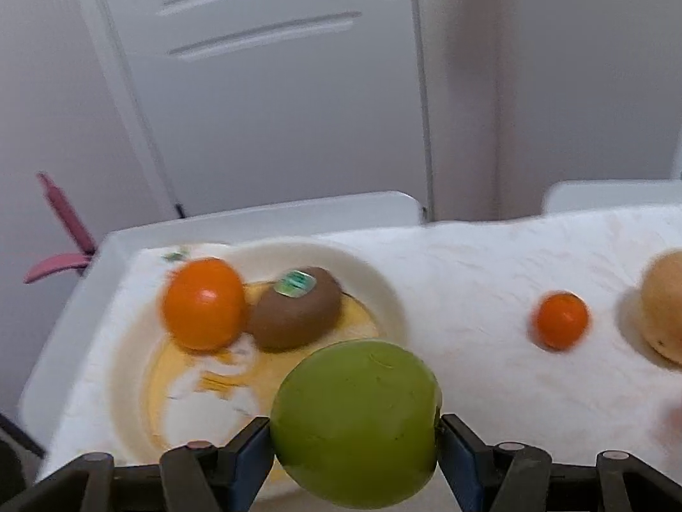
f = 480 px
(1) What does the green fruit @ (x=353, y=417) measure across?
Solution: 5 centimetres.
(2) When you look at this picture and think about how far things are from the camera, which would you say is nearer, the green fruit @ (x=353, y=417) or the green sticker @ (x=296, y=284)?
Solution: The green fruit.
